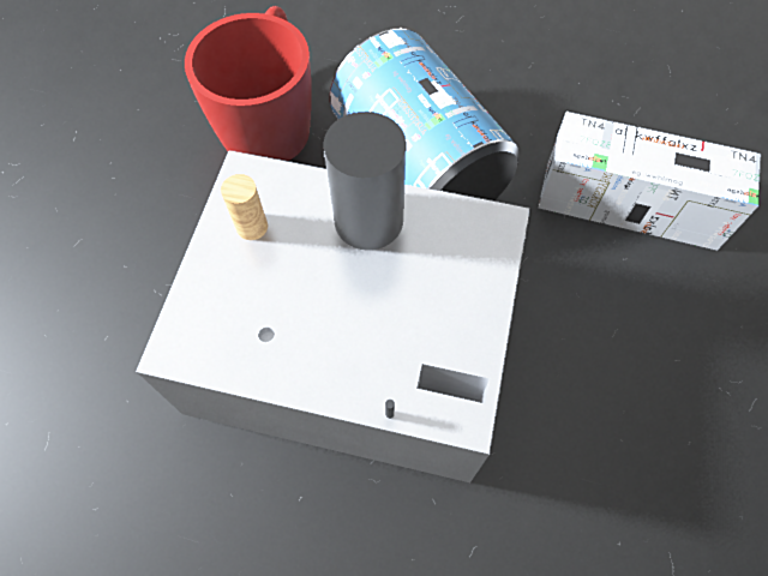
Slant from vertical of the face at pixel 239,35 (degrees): 3 degrees
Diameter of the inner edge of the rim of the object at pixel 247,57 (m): 0.07 m
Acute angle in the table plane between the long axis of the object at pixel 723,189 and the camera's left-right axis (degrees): 16 degrees
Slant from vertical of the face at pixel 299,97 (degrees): 3 degrees
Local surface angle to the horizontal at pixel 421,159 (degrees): 41 degrees
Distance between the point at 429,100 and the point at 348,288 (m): 0.13 m
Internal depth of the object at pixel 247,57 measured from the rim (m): 0.07 m
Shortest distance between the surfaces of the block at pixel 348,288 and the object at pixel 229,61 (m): 0.04 m
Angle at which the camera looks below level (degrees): 64 degrees
